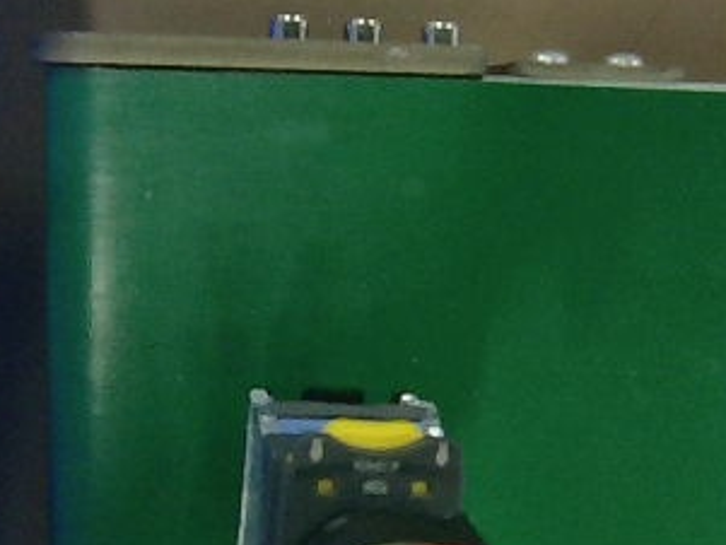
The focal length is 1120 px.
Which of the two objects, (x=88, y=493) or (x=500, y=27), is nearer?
(x=88, y=493)

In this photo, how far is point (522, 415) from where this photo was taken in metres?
0.216

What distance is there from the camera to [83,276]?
0.657 ft

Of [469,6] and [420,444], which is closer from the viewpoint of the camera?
[420,444]

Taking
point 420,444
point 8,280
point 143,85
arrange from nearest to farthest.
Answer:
point 420,444, point 143,85, point 8,280

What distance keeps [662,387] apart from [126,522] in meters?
0.106

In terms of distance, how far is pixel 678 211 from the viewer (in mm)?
216

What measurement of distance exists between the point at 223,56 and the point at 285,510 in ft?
0.269

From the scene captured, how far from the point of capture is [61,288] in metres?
0.202

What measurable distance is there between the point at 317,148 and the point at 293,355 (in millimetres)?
39

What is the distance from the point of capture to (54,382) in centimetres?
20.6

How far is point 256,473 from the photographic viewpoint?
0.179m

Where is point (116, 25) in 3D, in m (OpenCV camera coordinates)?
(-0.058, -0.059, 0.263)

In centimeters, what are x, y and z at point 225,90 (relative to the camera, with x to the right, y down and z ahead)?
(-2.5, -3.2, 19.8)

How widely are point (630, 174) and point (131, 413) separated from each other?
104 millimetres

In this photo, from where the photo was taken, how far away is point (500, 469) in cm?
21.7

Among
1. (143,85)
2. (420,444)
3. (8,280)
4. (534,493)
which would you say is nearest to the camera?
(420,444)

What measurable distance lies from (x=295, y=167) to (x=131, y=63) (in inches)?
1.35

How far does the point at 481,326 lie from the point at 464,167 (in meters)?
0.030

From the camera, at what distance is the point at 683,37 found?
28.5 centimetres

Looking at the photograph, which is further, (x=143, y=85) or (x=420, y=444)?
(x=143, y=85)

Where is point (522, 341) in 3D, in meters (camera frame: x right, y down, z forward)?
(0.030, 0.013, 0.214)

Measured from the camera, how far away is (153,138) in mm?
197
